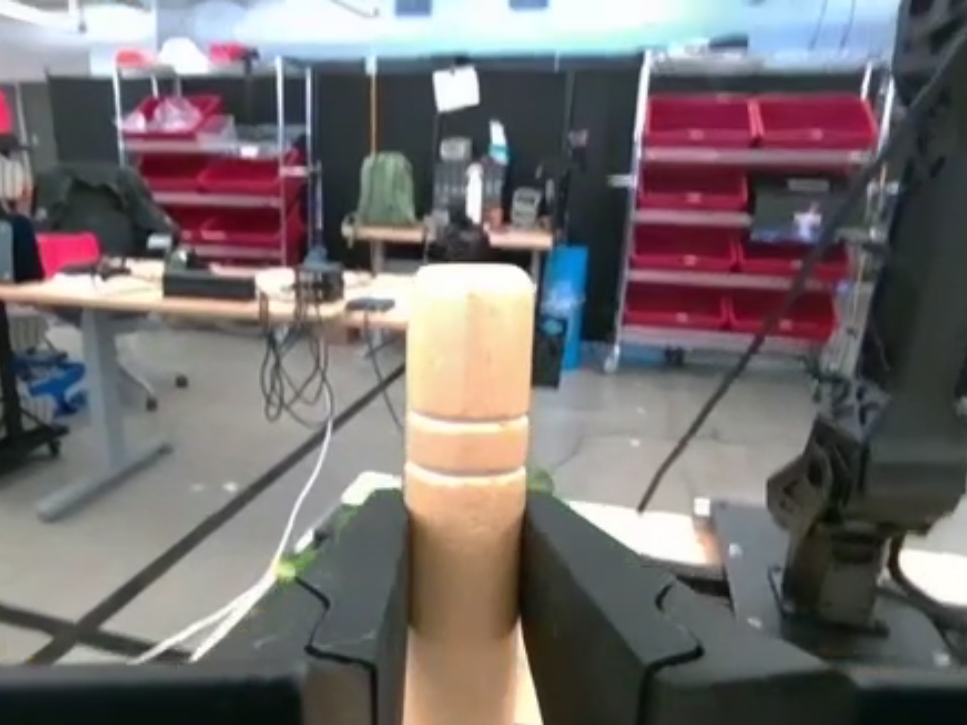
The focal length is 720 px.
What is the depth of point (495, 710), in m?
0.107
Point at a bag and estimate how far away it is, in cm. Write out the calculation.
Location: (384, 176)
Opposite edges: (385, 151), (385, 225)
Span in the image = 225 − 151 = 74 px
Real span ≈ 38.8 cm
Distance from the camera = focal length × real span ÷ span in the image = 720 × 38.8 ÷ 74 = 377.5 cm
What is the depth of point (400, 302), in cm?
200.2
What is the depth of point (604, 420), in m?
3.378
